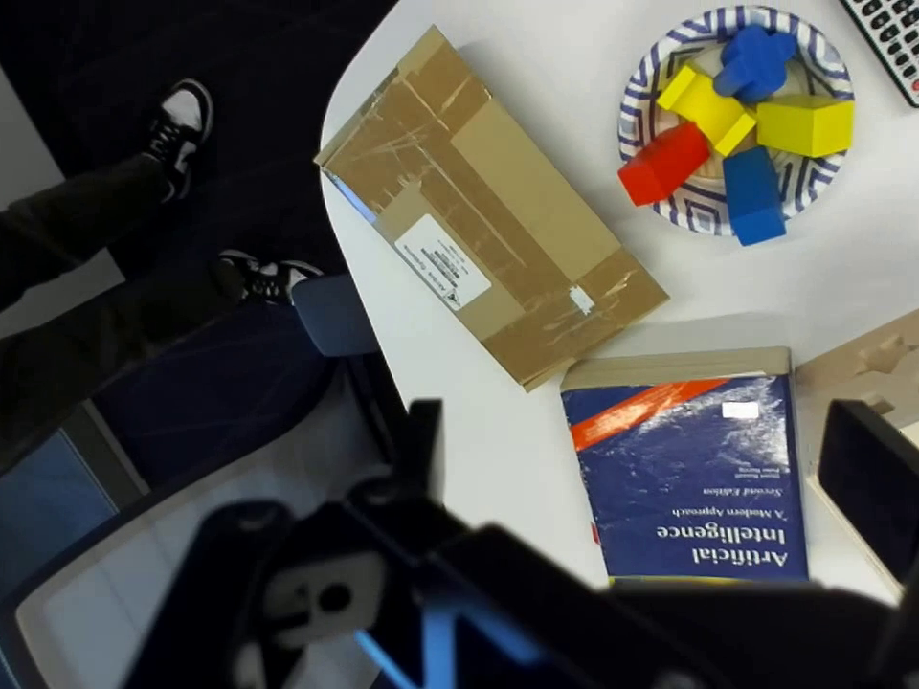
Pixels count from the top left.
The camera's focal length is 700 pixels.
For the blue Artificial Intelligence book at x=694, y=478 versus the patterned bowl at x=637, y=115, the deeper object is the blue Artificial Intelligence book.
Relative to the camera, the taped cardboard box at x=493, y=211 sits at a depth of 0.528 meters.
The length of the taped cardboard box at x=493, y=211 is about 0.256 meters.
